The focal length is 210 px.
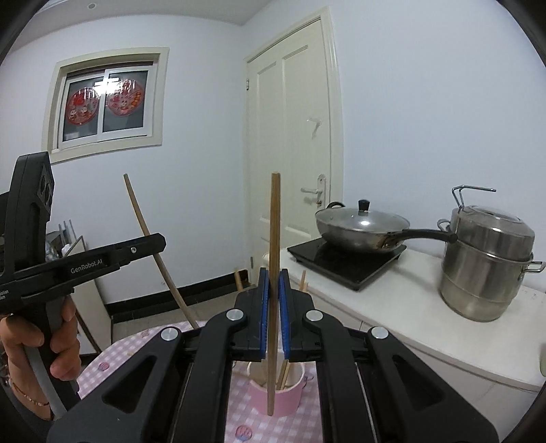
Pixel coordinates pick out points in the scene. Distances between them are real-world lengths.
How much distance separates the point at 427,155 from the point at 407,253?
0.38 meters

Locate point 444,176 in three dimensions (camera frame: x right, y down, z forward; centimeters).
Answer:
(62.7, -16.6, 56.1)

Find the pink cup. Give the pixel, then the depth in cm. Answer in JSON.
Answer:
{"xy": [280, 395], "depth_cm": 20.3}

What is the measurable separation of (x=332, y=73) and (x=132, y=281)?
1.97m

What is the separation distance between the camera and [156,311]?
1427 mm

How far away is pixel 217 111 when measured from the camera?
58.83 inches

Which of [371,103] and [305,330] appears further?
[371,103]

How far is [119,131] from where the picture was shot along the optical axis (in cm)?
117.1

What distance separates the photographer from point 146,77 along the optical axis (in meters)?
1.15

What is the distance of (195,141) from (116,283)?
1300 millimetres

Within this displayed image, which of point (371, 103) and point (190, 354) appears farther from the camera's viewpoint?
point (371, 103)

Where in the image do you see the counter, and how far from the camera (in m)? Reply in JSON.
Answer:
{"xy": [410, 307], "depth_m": 0.392}

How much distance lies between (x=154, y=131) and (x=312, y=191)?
47.42 inches

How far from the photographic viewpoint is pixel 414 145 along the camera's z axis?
25.07 inches

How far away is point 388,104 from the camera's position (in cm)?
67.5

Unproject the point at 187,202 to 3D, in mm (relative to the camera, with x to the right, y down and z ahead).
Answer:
(-652, -153, 1539)

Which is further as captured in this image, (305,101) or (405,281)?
(305,101)

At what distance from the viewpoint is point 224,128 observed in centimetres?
155.9

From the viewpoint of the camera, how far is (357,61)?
71.8 centimetres
